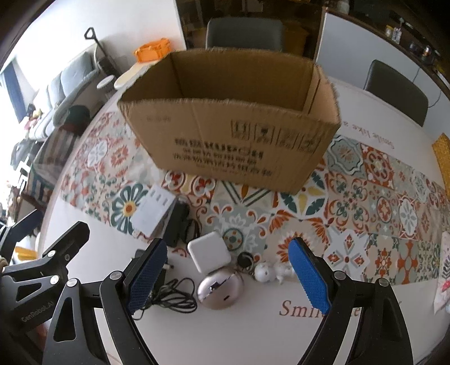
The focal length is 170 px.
On a crowded shelf, which would be easier to squeeze into a gap, the cardboard box at <250, 117> or the white charger at <208, 251>?

the white charger

If the left arm grips the cardboard box at <250, 117> across its width and the right arm grips the white charger at <208, 251> the same way, which arm's gripper is open wider, left arm or right arm?

left arm

